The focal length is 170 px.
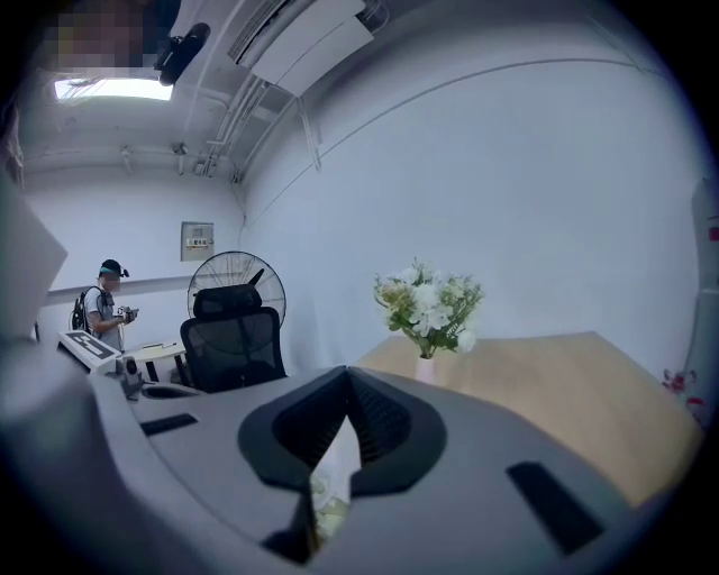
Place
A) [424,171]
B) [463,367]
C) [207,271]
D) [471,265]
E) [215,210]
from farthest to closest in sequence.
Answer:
[215,210]
[207,271]
[424,171]
[471,265]
[463,367]

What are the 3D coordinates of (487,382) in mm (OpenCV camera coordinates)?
(364, 261, 352)

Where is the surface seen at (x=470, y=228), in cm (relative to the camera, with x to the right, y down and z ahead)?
(51.1, -25.2, 63.1)

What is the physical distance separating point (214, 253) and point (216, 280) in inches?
54.01

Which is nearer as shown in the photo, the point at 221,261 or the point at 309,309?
the point at 221,261

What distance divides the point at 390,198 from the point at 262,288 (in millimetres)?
1030

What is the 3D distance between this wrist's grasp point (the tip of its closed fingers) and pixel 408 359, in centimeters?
57.7

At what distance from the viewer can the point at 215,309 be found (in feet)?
2.38

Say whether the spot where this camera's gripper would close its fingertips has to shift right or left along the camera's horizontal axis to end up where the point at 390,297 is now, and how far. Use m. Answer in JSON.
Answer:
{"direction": "right", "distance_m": 0.086}

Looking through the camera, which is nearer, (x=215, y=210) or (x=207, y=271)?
(x=207, y=271)

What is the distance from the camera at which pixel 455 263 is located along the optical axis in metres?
0.69

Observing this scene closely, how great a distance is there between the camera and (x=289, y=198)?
1.47 metres

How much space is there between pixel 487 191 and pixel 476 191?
0.04 m

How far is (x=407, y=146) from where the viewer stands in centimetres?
74.9

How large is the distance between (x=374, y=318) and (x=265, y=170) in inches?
86.47

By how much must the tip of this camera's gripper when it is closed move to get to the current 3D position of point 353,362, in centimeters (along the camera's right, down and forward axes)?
(1.1, 47.8, 102.1)

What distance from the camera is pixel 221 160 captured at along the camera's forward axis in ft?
5.49

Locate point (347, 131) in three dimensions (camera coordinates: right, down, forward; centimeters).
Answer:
(-3.6, -112.1, 97.9)

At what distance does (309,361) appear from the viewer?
1.46 metres

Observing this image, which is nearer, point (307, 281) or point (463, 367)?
point (463, 367)

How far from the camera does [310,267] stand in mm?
1327

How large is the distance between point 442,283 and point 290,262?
4.716 ft

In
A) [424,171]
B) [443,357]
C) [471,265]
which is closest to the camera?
[443,357]

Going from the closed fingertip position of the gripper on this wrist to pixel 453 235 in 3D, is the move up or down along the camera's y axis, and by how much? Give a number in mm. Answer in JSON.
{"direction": "up", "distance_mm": 284}

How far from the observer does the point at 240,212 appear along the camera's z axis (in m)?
2.25

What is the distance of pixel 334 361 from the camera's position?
1253mm

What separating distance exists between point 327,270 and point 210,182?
2520mm
